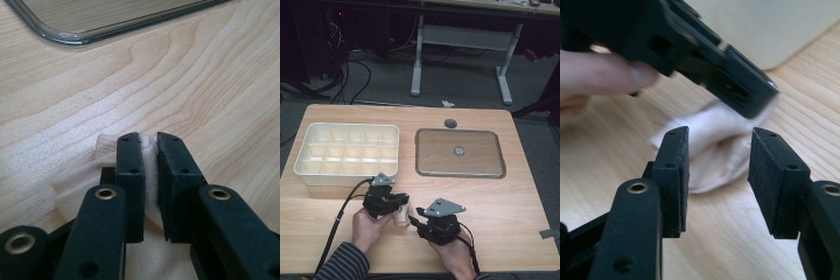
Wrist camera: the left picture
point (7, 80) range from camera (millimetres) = 146
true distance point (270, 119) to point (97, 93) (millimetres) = 148
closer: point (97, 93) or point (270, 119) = point (97, 93)
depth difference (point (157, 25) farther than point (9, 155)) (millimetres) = 111
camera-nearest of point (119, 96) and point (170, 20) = point (119, 96)
